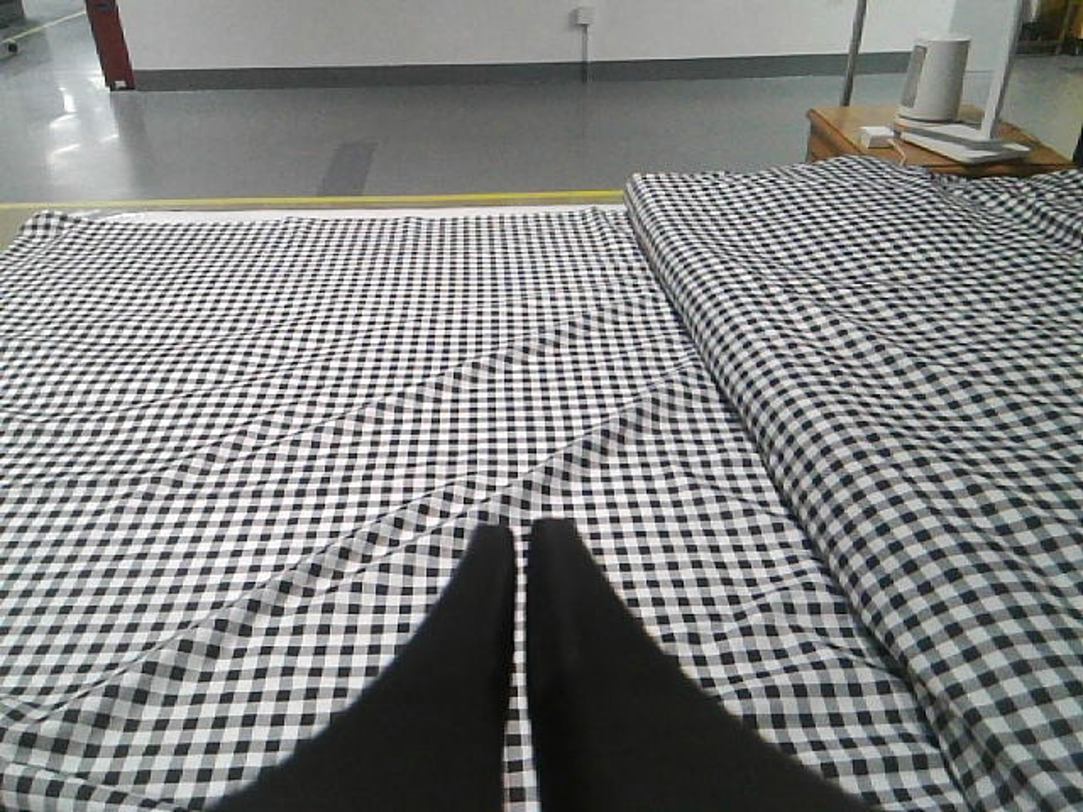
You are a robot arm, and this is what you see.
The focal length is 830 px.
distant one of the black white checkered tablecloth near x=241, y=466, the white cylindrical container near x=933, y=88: white cylindrical container
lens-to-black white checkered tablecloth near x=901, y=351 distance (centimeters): 84.7
